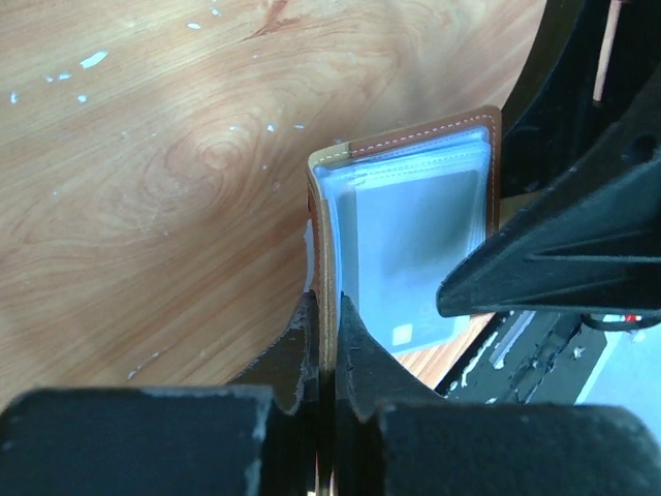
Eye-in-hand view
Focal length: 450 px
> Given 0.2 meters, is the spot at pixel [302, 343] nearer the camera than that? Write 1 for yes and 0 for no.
1
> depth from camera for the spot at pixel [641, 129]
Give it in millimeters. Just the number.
121
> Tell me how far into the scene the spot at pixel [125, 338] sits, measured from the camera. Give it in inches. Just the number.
5.9
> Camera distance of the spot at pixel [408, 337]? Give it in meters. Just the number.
0.196
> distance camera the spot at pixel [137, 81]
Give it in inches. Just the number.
5.9
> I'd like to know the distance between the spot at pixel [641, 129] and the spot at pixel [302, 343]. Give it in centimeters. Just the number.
10.9
